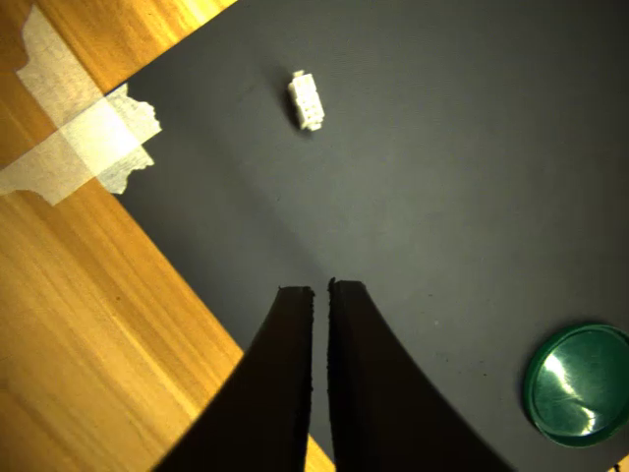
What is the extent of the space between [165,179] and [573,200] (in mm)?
214

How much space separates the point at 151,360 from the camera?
28.5cm

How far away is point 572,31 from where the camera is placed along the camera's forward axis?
315 mm

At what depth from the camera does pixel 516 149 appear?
1.021ft

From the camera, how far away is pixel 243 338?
0.30 metres

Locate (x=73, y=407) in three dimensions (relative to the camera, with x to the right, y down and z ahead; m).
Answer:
(-0.113, 0.080, 0.281)

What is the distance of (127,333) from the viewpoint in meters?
0.28

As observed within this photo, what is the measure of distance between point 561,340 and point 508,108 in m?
0.13

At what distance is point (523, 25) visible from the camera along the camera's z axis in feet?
1.01

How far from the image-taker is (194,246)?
28.8 cm

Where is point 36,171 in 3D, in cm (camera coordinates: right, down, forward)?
(-12.2, -2.8, 26.5)

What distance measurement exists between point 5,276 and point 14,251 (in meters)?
0.01

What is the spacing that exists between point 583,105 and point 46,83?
0.874ft

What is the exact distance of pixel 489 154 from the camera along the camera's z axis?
1.012 ft

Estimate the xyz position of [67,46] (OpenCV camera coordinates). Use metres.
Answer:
(-0.108, -0.083, 0.264)

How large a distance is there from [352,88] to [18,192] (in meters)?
0.16

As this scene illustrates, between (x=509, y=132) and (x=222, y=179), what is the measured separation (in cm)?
14.9

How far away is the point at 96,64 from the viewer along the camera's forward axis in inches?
10.53
